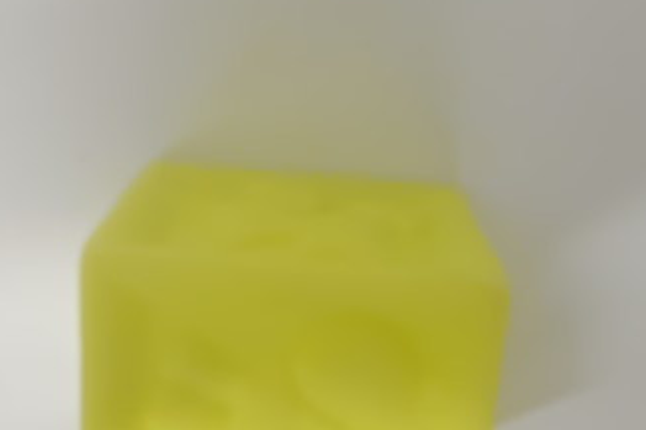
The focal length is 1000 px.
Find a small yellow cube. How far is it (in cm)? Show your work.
Location: (296, 331)
Edges: (84, 390), (492, 415)
Span in the image = sqrt((492 - 84)^2 + (415 - 390)^2) = 409 px
Physical span: about 5.6 cm
Distance from the camera = focal length * physical span / span in the image = 1000 * 5.6 / 409 = 13.7 cm
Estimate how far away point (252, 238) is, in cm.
14.3
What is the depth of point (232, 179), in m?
0.171
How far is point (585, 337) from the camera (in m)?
0.186
